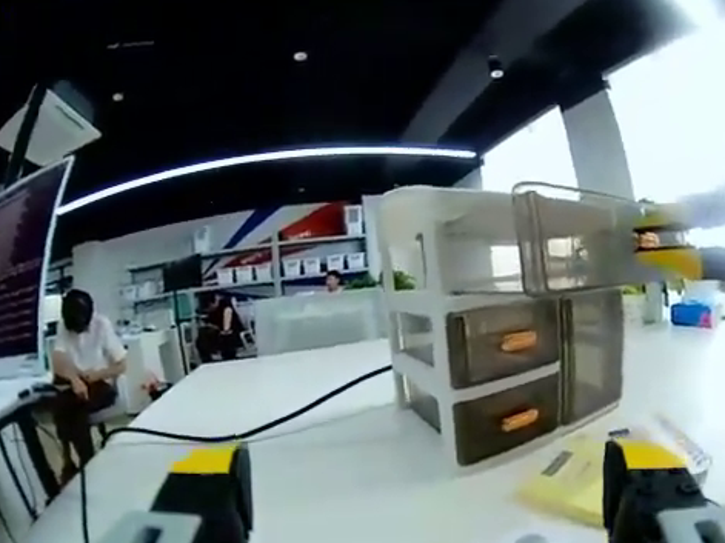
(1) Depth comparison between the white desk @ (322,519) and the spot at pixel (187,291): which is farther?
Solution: spot at pixel (187,291)
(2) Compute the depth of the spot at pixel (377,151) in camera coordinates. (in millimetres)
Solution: 3688
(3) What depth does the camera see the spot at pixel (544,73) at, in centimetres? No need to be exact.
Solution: 213
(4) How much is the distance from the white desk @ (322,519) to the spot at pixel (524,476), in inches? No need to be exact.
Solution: 6
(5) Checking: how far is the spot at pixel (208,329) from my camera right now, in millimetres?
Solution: 3541
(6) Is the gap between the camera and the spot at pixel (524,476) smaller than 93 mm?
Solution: No.
